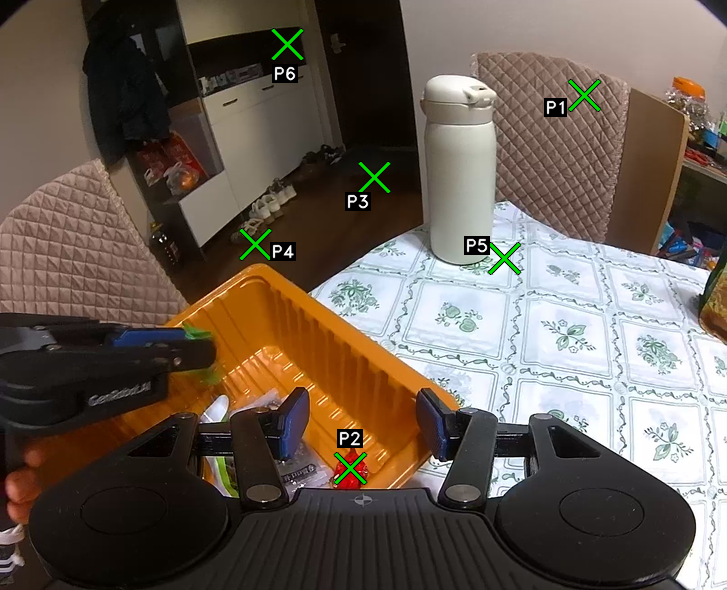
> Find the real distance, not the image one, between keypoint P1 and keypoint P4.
177.7 centimetres.
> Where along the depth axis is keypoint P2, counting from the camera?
19.2 centimetres.
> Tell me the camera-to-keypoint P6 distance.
196.1 centimetres.
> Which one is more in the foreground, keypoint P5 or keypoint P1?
Keypoint P5.
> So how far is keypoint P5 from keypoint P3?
217.8 centimetres.
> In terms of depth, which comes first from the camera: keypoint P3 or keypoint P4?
Keypoint P4.
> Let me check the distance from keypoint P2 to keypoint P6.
285.9 centimetres.
